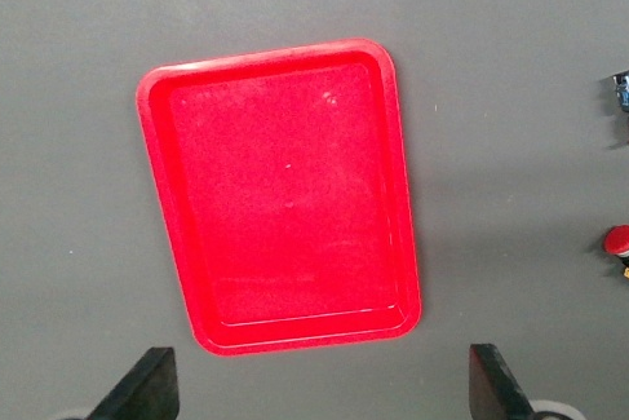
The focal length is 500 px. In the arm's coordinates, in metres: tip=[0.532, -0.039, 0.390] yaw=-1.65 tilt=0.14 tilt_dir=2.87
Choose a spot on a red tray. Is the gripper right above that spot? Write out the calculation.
Red tray: pixel (277, 150)
Going straight down, the gripper lands at: (356, 164)
Error right in the image ≈ -0.087 m
Error up in the image ≈ 0.017 m
Image right, in the arm's axes = (cos(yaw), sin(yaw)) = (cos(-1.65), sin(-1.65)) = (-0.079, -0.997)
Image up, in the arm's axes = (-sin(yaw), cos(yaw)) = (0.997, -0.079)
Move = error right × image right + error up × image up = -0.087 × (-0.079, -0.997) + 0.017 × (0.997, -0.079) = (0.024, 0.085) m
Goal = tip + move = (0.532, -0.039) + (0.024, 0.085) = (0.556, 0.046) m
Length of the move = √(0.024² + 0.085²) = 0.088 m
Lined up (within 0.02 m)? 0.088 ≥ 0.02, so no
